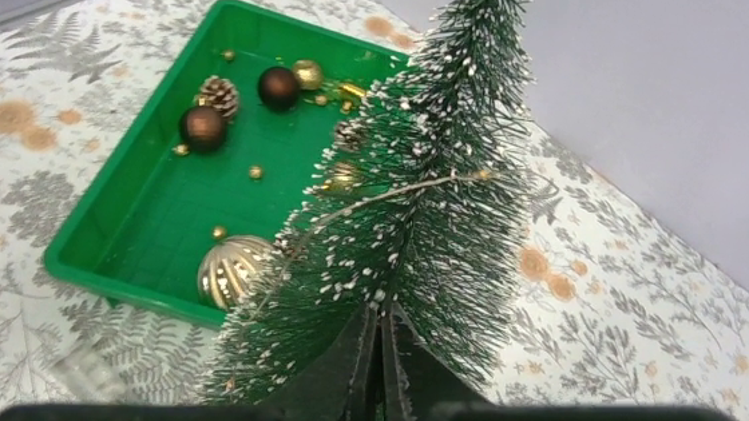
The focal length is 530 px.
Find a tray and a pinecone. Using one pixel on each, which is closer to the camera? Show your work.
Tray: at (134, 238), depth: about 48.7 cm
Pinecone: at (221, 94), depth: about 54.3 cm
Compare the depths: 48.7 < 54.3
Closer: tray
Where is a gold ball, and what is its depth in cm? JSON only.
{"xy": [306, 71], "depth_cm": 59.3}
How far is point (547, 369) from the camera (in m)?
0.51
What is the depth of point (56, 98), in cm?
55.0
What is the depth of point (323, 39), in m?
0.60
